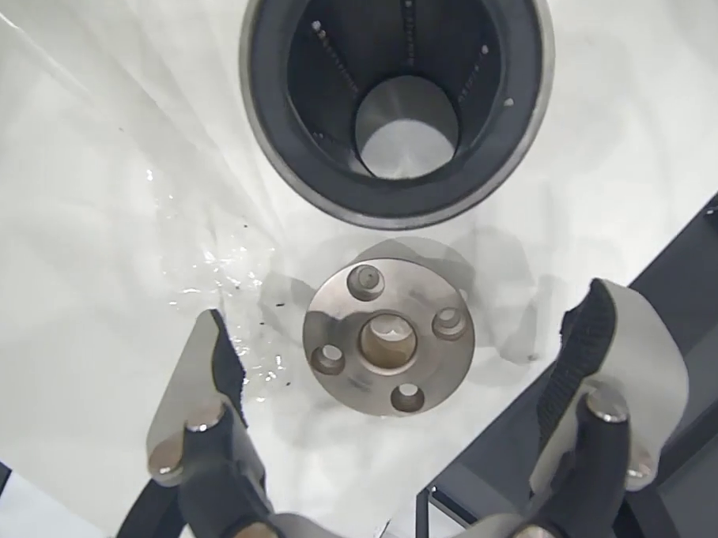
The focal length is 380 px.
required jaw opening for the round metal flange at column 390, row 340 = 5.5 cm
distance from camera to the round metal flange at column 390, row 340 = 12.1 cm
